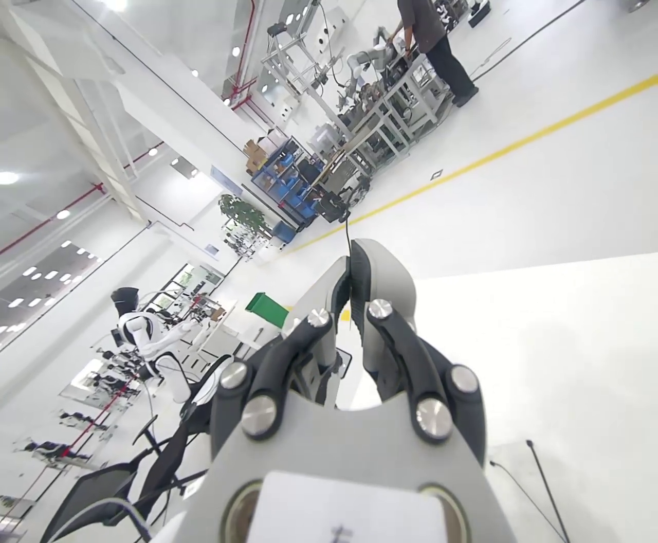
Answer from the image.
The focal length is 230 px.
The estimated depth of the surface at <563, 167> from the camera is 132.7 cm.
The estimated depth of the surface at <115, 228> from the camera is 593.8 cm.
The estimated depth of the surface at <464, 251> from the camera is 146.6 cm.
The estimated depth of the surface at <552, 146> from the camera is 149.5 cm.
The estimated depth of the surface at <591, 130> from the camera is 134.5 cm.
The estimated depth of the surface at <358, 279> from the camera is 10.9 cm.
